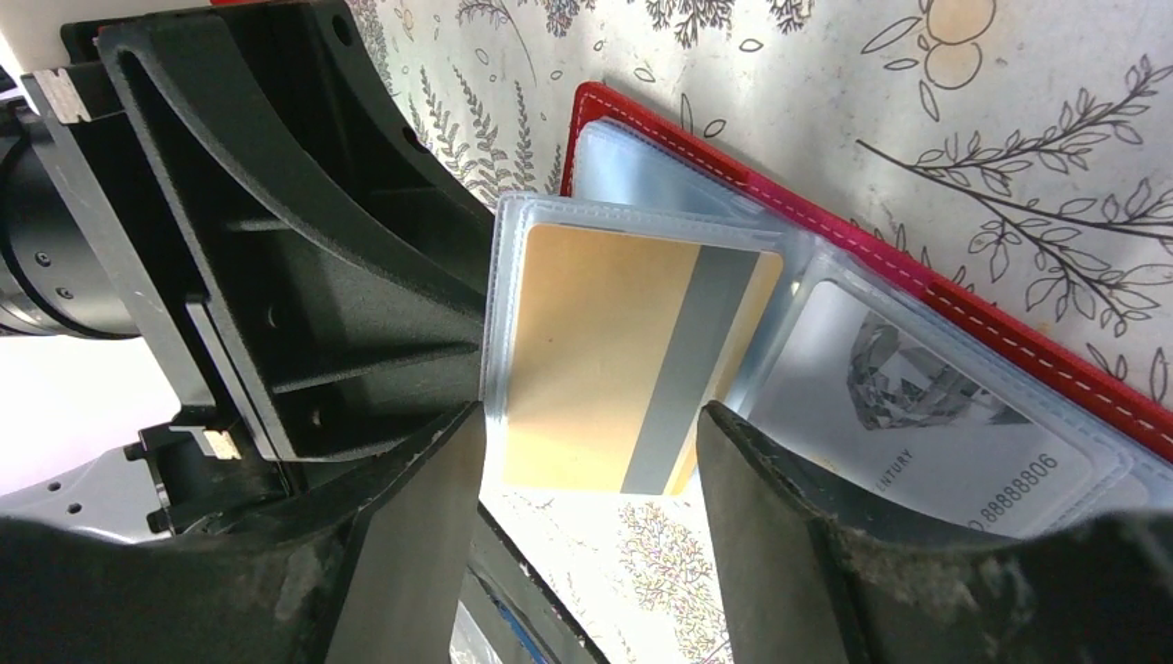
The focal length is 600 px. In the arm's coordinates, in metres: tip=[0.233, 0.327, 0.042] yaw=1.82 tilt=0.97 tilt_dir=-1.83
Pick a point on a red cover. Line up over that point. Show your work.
Red cover: at (1110, 400)
Going straight down, the gripper lands at: (588, 412)
Gap right in the picture ~ 0.088 m
Gap up in the picture ~ 0.032 m
Picture right, in the arm's axes = (cos(yaw), sin(yaw)) = (cos(1.82), sin(1.82)) = (-0.247, 0.969)
Picture up, in the arm's axes = (-sin(yaw), cos(yaw)) = (-0.969, -0.247)
Move = gap right * picture right + gap up * picture up = 0.088 * (-0.247, 0.969) + 0.032 * (-0.969, -0.247) = (-0.053, 0.077) m
New position = tip + move = (0.233, 0.327) + (-0.053, 0.077) = (0.180, 0.404) m
Distance to move = sqrt((-0.053)**2 + 0.077**2) = 0.093 m
Lined up already (within 0.02 m)? 0.093 >= 0.02, so no
